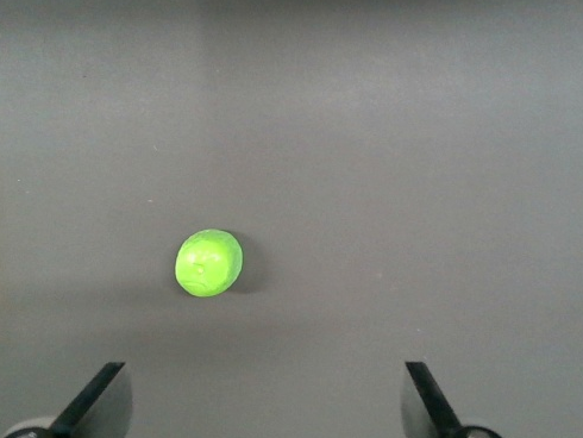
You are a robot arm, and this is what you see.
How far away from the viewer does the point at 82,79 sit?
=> Its depth is about 53.2 cm.
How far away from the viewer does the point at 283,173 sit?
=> Its depth is about 54.5 cm.
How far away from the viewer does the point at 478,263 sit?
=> Its depth is about 55.7 cm.
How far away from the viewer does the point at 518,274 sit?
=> Its depth is about 55.8 cm.
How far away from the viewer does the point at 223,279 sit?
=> Its depth is about 50.6 cm.
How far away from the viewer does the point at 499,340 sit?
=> Its depth is about 57.0 cm.
